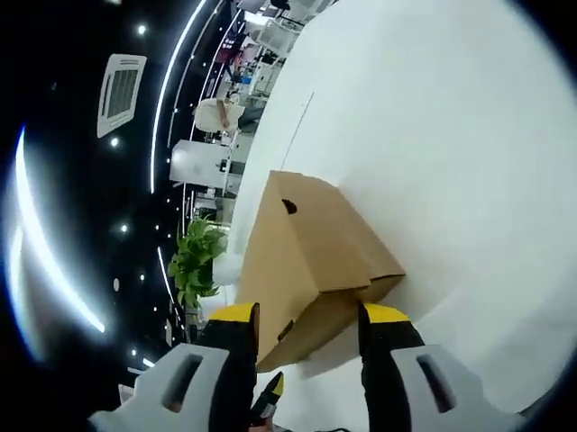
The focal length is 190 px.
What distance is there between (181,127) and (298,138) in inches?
249.99

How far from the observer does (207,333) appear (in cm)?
6.8

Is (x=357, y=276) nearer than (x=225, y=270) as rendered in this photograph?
Yes

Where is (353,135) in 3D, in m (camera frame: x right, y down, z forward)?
(0.067, -0.110, 0.224)

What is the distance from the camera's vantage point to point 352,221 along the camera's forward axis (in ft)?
0.587

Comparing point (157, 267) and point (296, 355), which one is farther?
point (157, 267)

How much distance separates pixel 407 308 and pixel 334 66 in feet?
1.341

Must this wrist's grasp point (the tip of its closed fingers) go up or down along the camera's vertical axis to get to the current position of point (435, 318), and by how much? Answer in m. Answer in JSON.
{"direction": "down", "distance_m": 0.021}

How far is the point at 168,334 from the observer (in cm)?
389.5

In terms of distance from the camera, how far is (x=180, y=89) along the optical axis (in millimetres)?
3397

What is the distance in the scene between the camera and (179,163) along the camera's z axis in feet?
15.231

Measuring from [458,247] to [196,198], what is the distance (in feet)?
21.589

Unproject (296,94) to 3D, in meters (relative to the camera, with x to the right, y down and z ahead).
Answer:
(-0.018, -0.354, 0.449)

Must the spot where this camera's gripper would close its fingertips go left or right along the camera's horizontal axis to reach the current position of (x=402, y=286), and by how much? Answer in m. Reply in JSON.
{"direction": "right", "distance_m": 0.075}

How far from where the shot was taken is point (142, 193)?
303.7cm

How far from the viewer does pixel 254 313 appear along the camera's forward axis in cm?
9.6

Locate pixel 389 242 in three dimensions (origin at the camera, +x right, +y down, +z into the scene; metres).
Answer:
(0.080, 0.021, 0.162)

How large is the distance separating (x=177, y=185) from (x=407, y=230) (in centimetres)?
657.1

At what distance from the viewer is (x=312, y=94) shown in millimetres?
353

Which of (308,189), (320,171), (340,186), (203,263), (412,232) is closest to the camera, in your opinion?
(412,232)

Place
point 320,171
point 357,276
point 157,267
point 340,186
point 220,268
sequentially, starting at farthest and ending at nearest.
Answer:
point 157,267
point 220,268
point 320,171
point 340,186
point 357,276

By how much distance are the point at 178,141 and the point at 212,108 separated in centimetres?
410.2

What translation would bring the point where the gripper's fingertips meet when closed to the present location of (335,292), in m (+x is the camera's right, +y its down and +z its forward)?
(0.007, -0.015, -0.029)

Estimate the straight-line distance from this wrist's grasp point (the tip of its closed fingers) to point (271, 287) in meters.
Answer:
0.043

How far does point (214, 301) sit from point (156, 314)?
4.673 meters

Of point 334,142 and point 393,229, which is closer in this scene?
point 393,229

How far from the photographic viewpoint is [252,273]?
20.9cm
